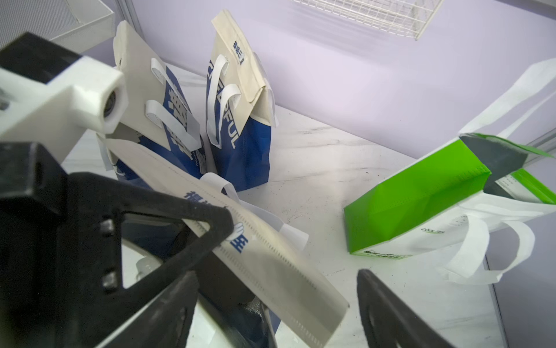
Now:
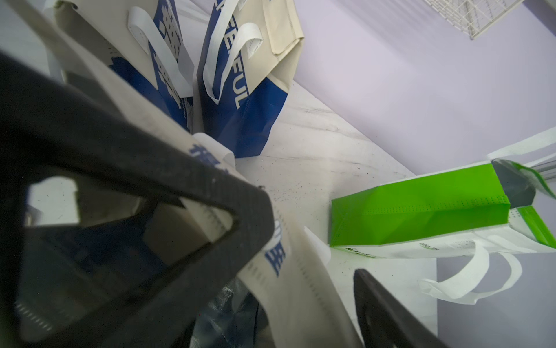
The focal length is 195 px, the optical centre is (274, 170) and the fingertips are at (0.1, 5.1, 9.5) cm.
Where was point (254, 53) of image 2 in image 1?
[237, 104]
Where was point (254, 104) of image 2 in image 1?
[250, 141]
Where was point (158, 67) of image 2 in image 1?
[170, 134]
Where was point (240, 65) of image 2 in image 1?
[230, 115]
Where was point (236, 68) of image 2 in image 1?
[228, 118]
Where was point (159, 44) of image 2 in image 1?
[169, 119]
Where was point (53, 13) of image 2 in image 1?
[113, 130]
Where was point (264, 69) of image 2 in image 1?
[245, 114]
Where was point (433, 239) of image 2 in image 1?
[430, 222]
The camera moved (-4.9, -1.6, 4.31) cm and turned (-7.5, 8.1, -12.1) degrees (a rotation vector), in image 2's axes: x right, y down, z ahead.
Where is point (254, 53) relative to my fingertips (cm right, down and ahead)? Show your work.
Match in image 1: (237, 104)
Lens distortion: small
Without the rotation = (237, 104) rotated by (7.5, -8.1, 12.1) degrees = (224, 61)
Disparity in x = 224 - 254 = -30 px
Pixels from centre = 224 - 274 = -50 px
Depth = (focal length * move right - pixels from centre * move ahead) / disparity = (195 * (-4.9) - (-50) * 4.31) / (-30) = (-955.5 - (-215.5)) / (-30) = -740 / (-30) = 24.7 cm
Right of the camera ≈ -2.6 cm
Down from the camera ≈ -13.7 cm
From the fingertips = (right, down, depth) - fingertips = (-2.6, -13.7, 24.7) - (0.1, 5.1, 9.5) = (-2.7, -18.8, 15.2) cm
Between the fingers? no
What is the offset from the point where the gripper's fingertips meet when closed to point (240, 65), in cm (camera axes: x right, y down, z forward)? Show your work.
Match in image 1: (230, 115)
Lens distortion: small
Without the rotation = (230, 115) rotated by (7.5, -8.1, 12.1) degrees = (214, 71)
Disparity in x = 214 - 240 = -26 px
Pixels from centre = 214 - 274 = -60 px
Depth = (focal length * move right - pixels from centre * move ahead) / disparity = (195 * (-4.9) - (-60) * 4.31) / (-26) = (-955.5 - (-258.6)) / (-26) = -696.9 / (-26) = 26.8 cm
Right of the camera ≈ -4.7 cm
Down from the camera ≈ -13.3 cm
From the fingertips = (right, down, depth) - fingertips = (-4.7, -13.3, 26.8) - (0.1, 5.1, 9.5) = (-4.8, -18.4, 17.3) cm
Between the fingers? no
